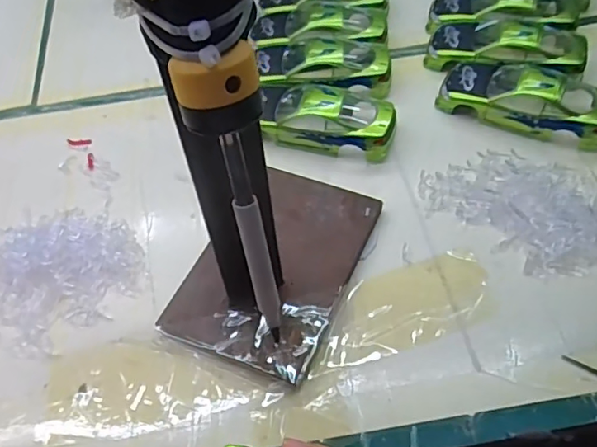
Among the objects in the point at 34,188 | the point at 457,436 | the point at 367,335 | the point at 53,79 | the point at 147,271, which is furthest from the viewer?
the point at 53,79

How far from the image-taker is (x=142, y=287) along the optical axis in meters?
0.369

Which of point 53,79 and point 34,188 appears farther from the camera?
point 53,79

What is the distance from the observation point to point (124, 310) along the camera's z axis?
0.360m

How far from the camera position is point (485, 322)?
34.3 centimetres

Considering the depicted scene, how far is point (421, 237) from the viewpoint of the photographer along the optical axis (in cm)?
38.2

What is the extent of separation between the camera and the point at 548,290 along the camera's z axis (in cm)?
35.3

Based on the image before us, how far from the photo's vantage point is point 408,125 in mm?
446

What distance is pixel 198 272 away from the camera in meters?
0.363

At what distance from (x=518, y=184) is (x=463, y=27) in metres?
0.169

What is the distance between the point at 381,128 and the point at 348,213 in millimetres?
75

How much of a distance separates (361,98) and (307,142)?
0.061 meters

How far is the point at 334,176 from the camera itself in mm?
420

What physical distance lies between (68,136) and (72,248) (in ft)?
0.415

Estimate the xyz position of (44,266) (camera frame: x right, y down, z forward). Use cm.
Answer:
(-17.9, 3.1, 37.2)

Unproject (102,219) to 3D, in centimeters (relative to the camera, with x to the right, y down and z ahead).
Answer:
(-14.8, -0.3, 40.2)

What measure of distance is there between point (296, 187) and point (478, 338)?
163mm

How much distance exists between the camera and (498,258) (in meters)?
0.368

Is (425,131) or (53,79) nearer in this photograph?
(425,131)

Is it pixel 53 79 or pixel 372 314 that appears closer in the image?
pixel 372 314

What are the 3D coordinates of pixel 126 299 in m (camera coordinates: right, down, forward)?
(-0.118, 0.052, 0.363)

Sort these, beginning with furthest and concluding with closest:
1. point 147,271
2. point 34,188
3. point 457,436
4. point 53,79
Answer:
1. point 53,79
2. point 34,188
3. point 147,271
4. point 457,436

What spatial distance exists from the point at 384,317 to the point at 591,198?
0.177 meters
